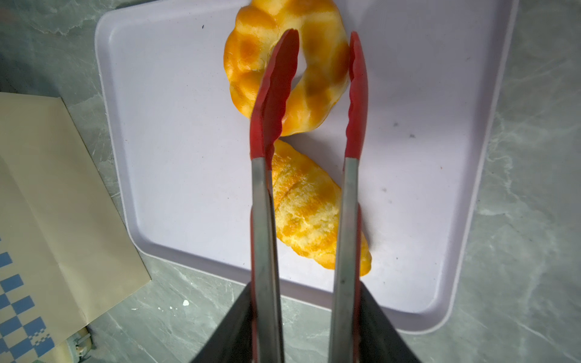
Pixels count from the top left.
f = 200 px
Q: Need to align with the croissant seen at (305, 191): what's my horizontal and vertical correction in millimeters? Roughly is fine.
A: 3 millimeters to the right and 9 millimeters up
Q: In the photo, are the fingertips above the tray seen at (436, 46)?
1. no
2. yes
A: 1
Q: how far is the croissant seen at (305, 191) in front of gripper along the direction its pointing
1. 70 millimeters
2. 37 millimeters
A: 1
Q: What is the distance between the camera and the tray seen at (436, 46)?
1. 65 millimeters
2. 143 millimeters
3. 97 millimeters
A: 2
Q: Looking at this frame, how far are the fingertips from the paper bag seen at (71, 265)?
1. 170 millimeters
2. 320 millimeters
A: 2
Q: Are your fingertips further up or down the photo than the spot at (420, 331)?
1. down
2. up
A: 2
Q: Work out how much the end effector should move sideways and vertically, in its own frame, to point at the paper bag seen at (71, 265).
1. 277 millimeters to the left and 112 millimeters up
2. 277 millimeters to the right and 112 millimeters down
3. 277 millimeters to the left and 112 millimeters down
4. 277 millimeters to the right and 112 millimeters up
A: 3
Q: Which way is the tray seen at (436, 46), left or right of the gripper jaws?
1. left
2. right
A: 2
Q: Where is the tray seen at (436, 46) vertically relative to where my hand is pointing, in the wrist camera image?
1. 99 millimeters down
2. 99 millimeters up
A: 2
